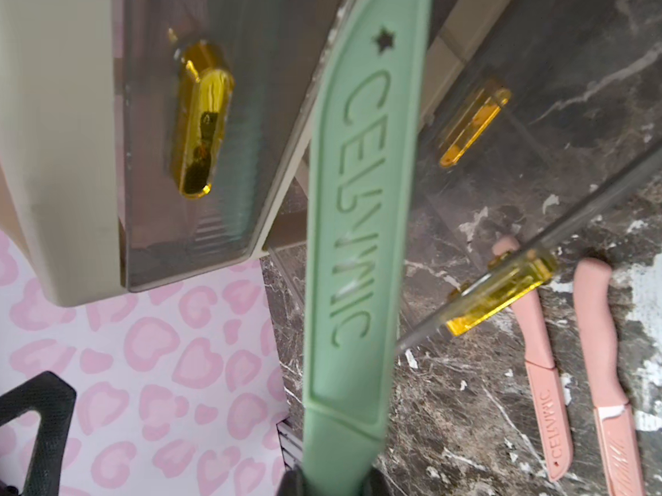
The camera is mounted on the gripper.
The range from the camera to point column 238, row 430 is 614 millimetres.
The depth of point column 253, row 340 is 629 millimetres.
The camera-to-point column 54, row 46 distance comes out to 95 millimetres.
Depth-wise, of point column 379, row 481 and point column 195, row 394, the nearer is point column 379, row 481.
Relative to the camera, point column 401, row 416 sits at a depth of 395 millimetres.
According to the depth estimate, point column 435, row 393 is 351 millimetres from the camera.
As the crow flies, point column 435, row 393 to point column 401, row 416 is 63 millimetres.
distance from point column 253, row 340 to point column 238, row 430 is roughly 139 millimetres
